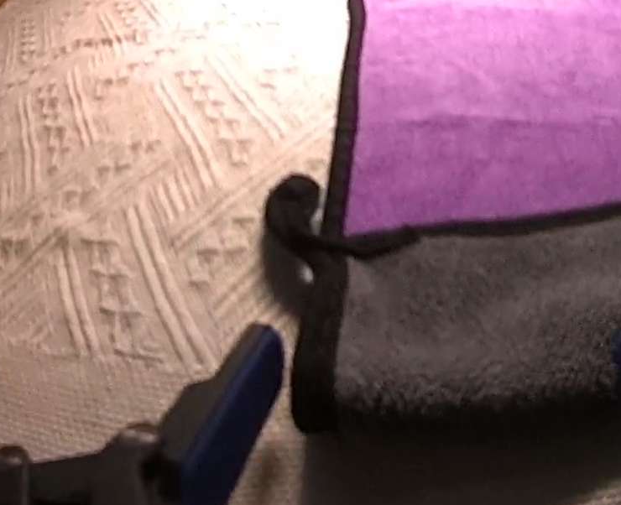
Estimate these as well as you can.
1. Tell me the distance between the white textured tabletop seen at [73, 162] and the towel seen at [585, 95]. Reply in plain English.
About 23 cm apart.
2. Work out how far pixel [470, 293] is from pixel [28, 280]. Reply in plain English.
It's about 15 cm.
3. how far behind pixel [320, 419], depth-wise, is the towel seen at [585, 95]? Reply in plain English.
Around 8 cm deeper.
